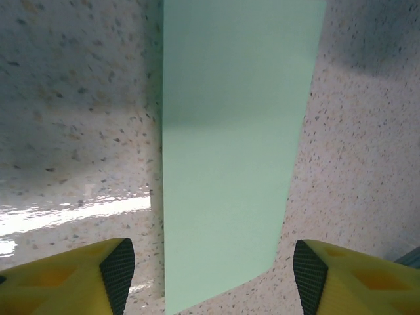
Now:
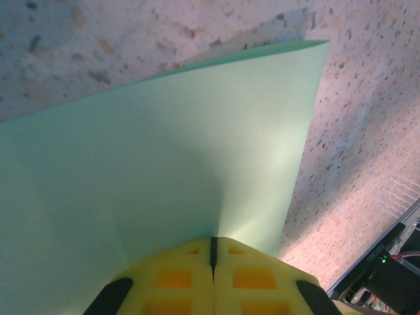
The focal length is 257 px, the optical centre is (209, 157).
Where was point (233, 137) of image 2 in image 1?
[259, 47]
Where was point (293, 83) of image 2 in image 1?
[290, 31]
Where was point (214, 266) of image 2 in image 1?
on the gripper
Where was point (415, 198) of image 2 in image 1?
[417, 239]
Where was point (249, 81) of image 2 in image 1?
[268, 19]
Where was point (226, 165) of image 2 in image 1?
[254, 63]
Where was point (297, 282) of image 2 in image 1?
on the gripper
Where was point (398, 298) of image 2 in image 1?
out of view
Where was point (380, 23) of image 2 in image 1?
[340, 25]
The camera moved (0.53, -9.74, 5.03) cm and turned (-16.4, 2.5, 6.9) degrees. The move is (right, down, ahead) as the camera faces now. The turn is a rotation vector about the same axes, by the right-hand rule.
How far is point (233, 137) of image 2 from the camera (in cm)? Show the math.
Same point in image 1: (259, 47)
Lens distortion: small
With the camera's turn undone = (259, 47) rotated by (16.4, -2.5, -6.9) degrees = (235, -60)
Parallax in y = -60 - 137 = -197 px
Pixels from centre = -60 - 157 = -217 px
Depth = (focal length * move down - pixels from centre * move ahead) / parallax = (257 * (-9.74) - (-217) * 5.03) / (-197) = (-2503.18 - (-1091.51)) / (-197) = -1411.67 / (-197) = 7.2 cm
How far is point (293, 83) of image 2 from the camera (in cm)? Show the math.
Same point in image 1: (290, 31)
Lens distortion: small
With the camera's turn undone = (290, 31) rotated by (16.4, -2.5, -6.9) degrees = (270, -87)
Parallax in y = -87 - 83 = -170 px
Pixels from centre = -87 - 157 = -244 px
Depth = (focal length * move down - pixels from centre * move ahead) / parallax = (257 * (-9.74) - (-244) * 5.03) / (-170) = (-2503.18 - (-1227.32)) / (-170) = -1275.86 / (-170) = 7.5 cm
